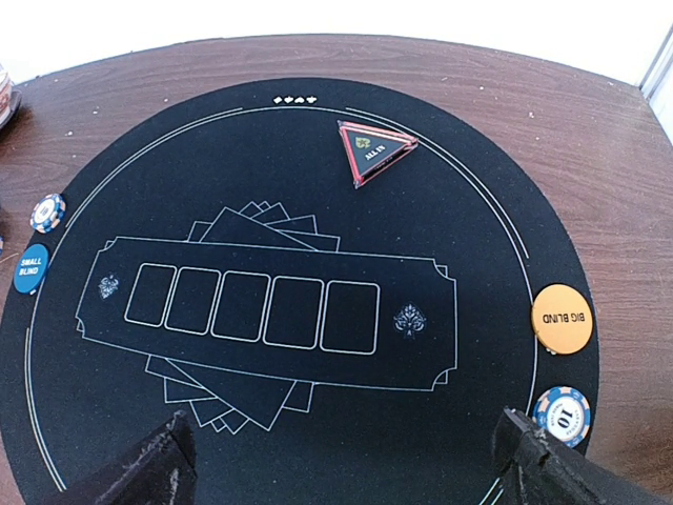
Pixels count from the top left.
lateral correction for the blue button: left
side offset from the fingertips to the teal poker chip located at (562, 412): right 13.2 centimeters
the blue button offset from fingertips along pointing direction: 15.0 centimeters
